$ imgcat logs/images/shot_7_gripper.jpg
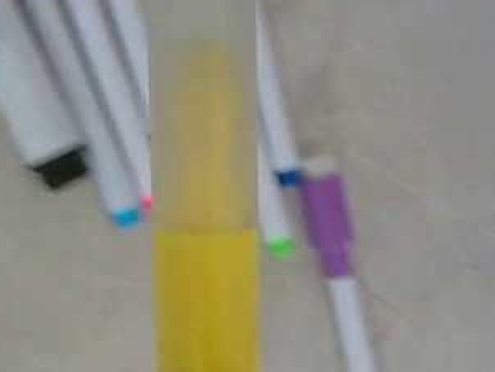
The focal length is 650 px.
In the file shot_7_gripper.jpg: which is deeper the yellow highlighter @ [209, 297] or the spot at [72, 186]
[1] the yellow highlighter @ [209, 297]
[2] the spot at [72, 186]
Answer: 2
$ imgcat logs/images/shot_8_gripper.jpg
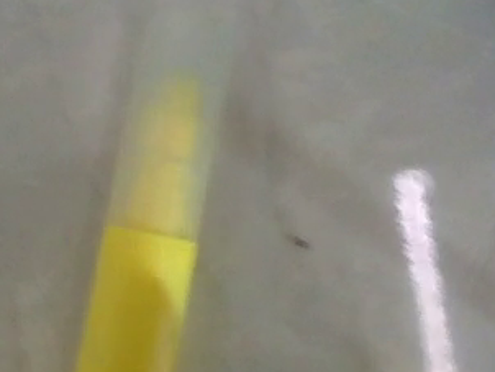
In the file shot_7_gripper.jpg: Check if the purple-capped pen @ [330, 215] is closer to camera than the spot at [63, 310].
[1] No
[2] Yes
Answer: 1
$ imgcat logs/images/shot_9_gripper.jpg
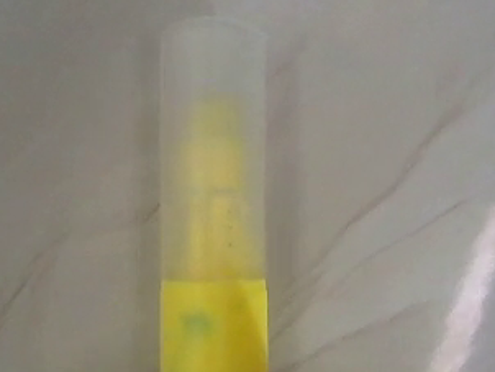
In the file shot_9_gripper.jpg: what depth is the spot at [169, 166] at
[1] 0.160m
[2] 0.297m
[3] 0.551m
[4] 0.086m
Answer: 4
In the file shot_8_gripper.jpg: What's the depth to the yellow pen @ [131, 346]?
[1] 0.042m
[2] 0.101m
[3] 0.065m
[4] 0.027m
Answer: 2
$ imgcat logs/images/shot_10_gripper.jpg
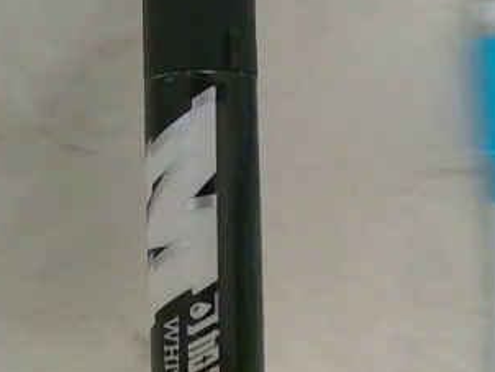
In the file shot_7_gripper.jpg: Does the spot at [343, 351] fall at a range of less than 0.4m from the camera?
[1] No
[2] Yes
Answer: 2
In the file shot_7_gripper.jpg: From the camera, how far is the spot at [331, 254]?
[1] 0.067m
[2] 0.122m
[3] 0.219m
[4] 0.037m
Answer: 3
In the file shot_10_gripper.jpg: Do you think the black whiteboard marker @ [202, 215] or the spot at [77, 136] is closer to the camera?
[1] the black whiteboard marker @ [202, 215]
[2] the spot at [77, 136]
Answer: 1
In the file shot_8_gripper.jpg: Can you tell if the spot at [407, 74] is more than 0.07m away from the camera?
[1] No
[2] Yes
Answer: 2
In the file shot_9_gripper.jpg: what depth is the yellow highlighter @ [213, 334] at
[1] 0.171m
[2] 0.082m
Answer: 2
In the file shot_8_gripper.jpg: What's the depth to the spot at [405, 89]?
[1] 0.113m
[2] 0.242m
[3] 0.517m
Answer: 1
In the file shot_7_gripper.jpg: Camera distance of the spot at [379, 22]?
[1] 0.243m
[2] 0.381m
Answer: 1
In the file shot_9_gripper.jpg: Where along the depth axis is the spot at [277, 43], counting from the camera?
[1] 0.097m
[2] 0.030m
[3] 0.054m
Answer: 1
